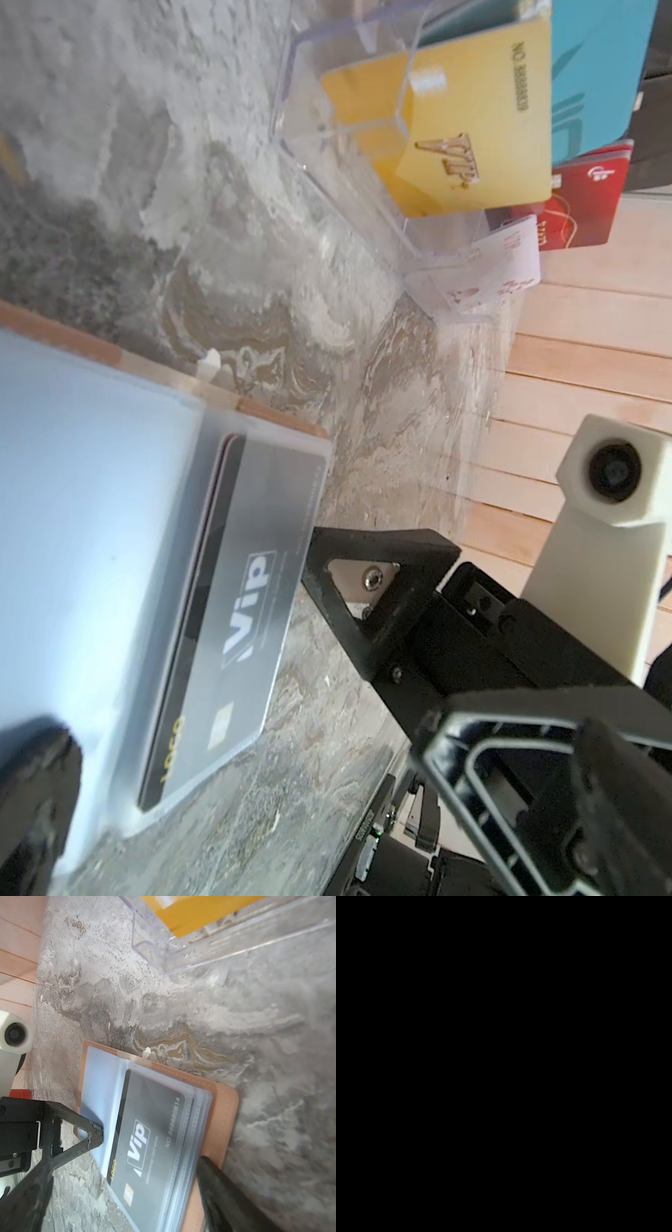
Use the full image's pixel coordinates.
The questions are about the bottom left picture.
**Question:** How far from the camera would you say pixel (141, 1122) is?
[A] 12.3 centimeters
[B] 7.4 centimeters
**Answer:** A

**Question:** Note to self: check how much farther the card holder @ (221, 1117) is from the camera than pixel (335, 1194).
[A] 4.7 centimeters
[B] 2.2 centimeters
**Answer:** B

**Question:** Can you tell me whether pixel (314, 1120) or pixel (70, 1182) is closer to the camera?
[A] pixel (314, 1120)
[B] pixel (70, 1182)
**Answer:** A

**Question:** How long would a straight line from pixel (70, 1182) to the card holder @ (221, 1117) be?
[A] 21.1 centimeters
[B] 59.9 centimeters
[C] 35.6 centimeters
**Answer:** A

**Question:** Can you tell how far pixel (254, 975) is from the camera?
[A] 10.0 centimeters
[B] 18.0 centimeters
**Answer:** A

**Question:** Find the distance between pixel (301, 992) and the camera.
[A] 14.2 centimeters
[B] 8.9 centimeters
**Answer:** B

